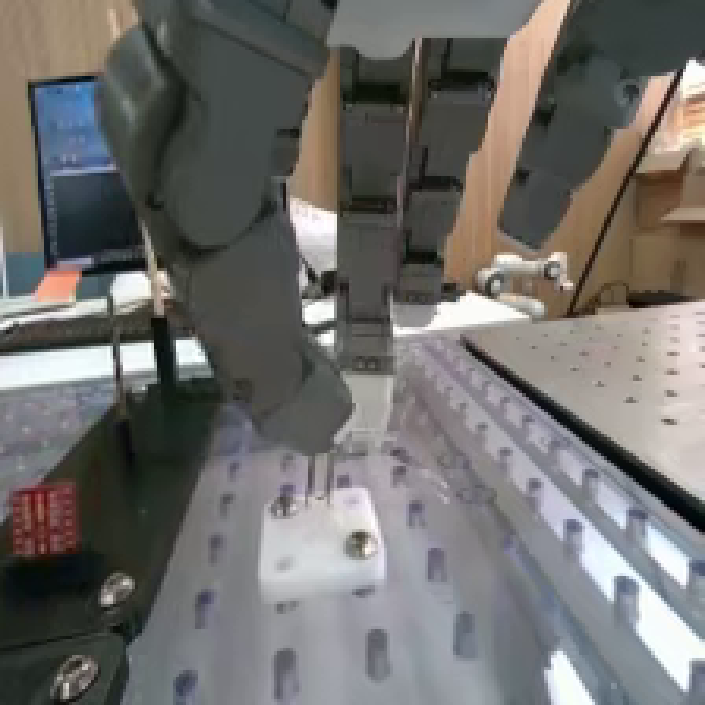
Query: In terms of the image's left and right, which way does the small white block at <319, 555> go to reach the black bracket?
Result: left
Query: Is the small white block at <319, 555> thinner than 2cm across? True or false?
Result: false
